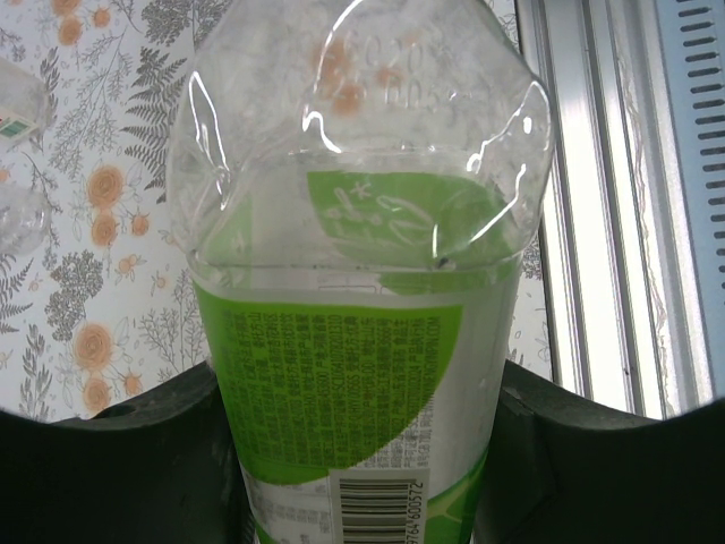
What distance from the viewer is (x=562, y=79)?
319 millimetres

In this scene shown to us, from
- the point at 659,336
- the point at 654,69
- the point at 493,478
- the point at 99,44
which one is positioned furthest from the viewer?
the point at 99,44

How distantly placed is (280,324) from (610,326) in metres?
0.293

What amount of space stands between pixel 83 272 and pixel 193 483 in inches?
15.82

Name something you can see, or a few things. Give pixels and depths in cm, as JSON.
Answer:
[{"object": "green-labelled bottle", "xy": [363, 374], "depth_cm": 6.5}]

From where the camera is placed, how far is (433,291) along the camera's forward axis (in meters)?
0.060

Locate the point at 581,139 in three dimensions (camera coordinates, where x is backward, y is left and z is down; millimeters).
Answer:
(-311, -158, -94)

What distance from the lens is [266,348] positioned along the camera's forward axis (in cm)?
6.5

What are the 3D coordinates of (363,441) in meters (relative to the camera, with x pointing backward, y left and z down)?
(-0.071, -0.001, 0.027)

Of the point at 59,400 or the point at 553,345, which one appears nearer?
the point at 553,345

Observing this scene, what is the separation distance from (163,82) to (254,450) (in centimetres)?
42.2

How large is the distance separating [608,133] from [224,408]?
1.061 ft

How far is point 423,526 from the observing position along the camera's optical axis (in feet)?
0.270

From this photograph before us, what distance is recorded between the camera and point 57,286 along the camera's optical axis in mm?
410

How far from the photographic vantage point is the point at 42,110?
435 millimetres

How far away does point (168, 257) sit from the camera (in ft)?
1.258

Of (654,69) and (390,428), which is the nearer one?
(390,428)

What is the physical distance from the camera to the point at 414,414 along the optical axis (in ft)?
0.225
